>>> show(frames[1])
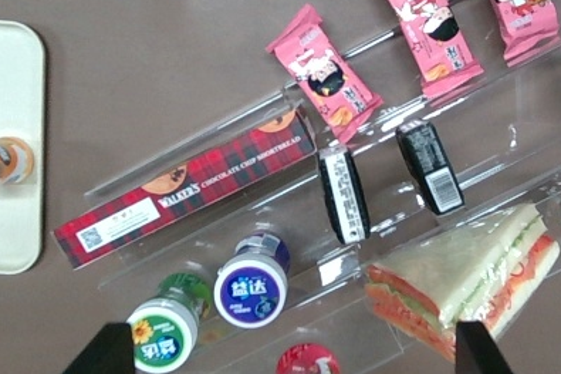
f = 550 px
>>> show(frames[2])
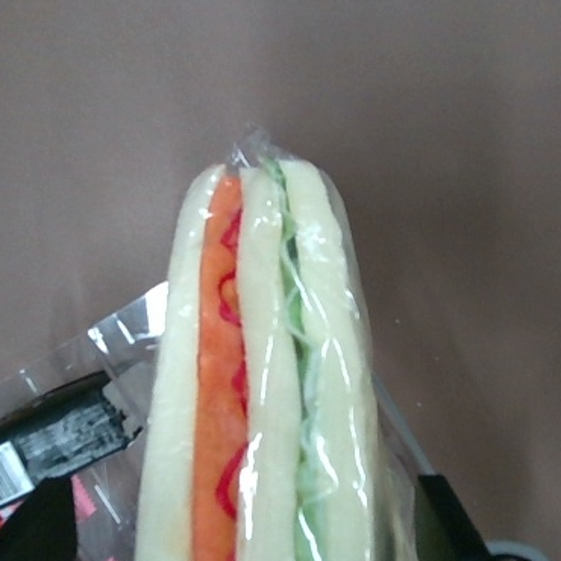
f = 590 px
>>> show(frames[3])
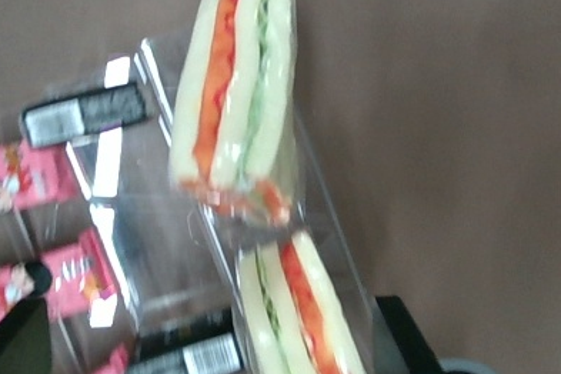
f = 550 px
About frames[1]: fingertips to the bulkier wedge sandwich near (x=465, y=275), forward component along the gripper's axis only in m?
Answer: 0.198 metres
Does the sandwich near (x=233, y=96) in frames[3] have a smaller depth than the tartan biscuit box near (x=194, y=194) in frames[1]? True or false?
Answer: true
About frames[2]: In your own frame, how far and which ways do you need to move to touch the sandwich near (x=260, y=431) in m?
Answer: right: 0.004 metres, up: 0.021 metres, back: 0.017 metres
